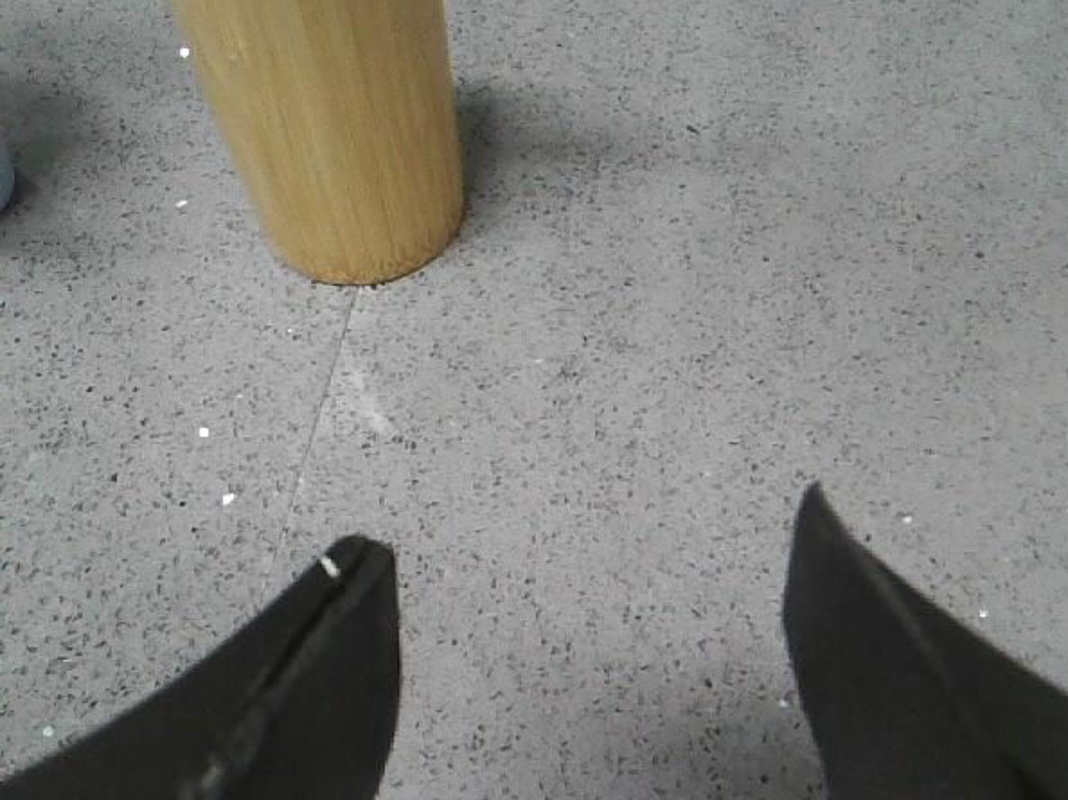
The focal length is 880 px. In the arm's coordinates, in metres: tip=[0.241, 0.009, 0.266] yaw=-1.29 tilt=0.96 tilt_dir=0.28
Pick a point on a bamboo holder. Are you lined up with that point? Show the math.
Bamboo holder: at (317, 38)
Spot straight below the gripper: (598, 789)
Offset right in the picture ≈ -0.073 m
Offset up in the picture ≈ 0.171 m
Picture right, in the arm's axes = (cos(yaw), sin(yaw)) = (cos(-1.29), sin(-1.29)) = (0.277, -0.961)
Picture up, in the arm's axes = (-sin(yaw), cos(yaw)) = (0.961, 0.277)
Move = offset right × picture right + offset up × picture up = -0.073 × (0.277, -0.961) + 0.171 × (0.961, 0.277) = (0.144, 0.118) m
Goal = tip + move = (0.241, 0.009) + (0.144, 0.118) = (0.385, 0.127) m
Distance to move = √(0.144² + 0.118²) = 0.186 m
Lined up (within 0.02 m)? 0.186 ≥ 0.02, so no
